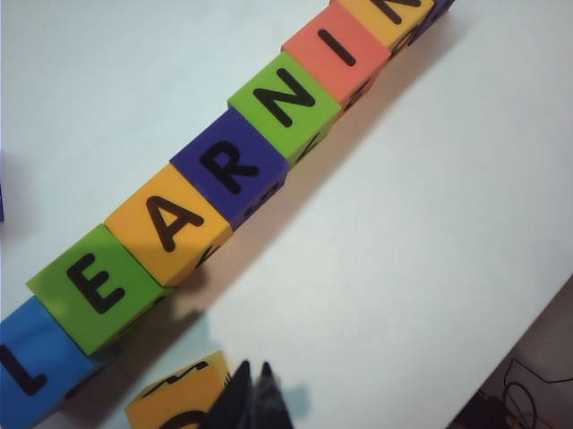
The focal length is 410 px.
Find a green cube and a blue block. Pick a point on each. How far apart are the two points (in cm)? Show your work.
Green cube: pixel (283, 102), depth: about 22.6 cm
Blue block: pixel (231, 164), depth: about 21.5 cm
Gap across the image: about 4.5 cm
Depth gap = 22.6 - 21.5 = 1.1 cm
Distance = sqrt(gap across the image^2 + depth gap^2) = sqrt(4.5^2 + 1.1^2) = 4.6 cm
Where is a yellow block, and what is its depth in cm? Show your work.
Location: (167, 225)
Opposite edges: (136, 258), (201, 196)
Apparent size = sqrt((201 - 136)^2 + (258 - 196)^2) = 90 px
Actual size: about 4.4 cm
Depth = focal length * actual size / apparent size = 410 * 4.4 / 90 = 20.0 cm
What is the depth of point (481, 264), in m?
0.297
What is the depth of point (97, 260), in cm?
19.8
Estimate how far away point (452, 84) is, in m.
0.320
